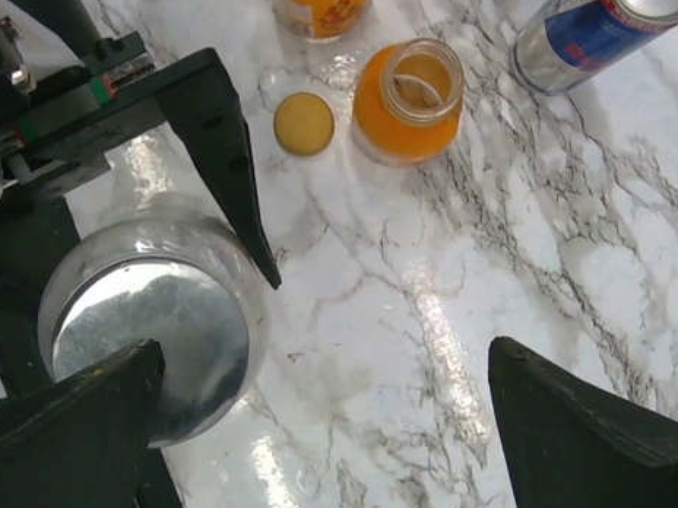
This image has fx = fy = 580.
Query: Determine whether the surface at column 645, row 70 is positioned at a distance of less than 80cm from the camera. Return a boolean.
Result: True
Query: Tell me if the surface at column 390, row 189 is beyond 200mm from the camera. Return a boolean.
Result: True
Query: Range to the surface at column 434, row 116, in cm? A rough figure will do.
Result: I'd estimate 28cm.
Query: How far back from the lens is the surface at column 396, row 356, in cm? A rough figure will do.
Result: I'd estimate 39cm.
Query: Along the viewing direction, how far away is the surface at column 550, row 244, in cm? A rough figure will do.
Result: That's 39cm.
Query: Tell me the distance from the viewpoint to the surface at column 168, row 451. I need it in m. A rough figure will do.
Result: It's roughly 0.39m from the lens.
